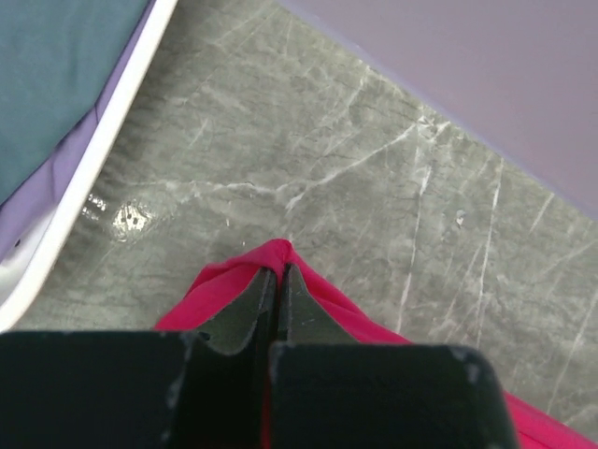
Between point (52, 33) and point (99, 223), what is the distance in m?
0.123

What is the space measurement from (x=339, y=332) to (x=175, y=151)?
0.788ft

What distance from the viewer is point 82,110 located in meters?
0.215

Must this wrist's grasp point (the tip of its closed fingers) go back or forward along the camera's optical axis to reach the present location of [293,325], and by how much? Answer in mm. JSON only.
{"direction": "back", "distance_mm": 66}

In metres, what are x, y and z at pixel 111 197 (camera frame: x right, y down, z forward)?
(-0.135, -0.021, 0.264)

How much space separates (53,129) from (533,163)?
0.452 m

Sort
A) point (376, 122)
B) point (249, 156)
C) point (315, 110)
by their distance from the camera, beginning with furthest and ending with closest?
point (376, 122), point (315, 110), point (249, 156)

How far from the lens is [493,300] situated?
0.401 m

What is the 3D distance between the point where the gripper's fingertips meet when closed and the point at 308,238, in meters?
0.172

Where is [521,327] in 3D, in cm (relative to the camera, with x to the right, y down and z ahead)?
(25.8, 11.6, 41.6)

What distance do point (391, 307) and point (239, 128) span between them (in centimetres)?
21.5

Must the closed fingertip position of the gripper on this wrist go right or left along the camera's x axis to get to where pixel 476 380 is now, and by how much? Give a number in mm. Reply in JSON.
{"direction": "right", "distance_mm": 21}

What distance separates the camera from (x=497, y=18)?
26.0cm

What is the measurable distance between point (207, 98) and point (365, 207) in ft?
0.550

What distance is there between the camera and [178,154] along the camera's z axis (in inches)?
11.11

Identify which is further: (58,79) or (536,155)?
(536,155)

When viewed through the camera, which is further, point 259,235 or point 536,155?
point 536,155

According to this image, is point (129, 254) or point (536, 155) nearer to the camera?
point (129, 254)

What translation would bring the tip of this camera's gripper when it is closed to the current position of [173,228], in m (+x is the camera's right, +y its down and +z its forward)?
(-0.089, -0.016, 0.130)

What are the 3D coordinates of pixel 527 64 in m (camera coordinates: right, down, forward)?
(0.182, -0.129, 0.287)

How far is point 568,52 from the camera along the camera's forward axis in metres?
0.264

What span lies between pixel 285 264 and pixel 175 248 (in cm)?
16.6

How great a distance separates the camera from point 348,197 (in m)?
0.336

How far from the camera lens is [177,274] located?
0.280 meters

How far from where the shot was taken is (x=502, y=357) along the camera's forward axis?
404mm

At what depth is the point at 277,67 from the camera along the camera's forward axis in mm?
314

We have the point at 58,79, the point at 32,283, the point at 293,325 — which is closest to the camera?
the point at 293,325
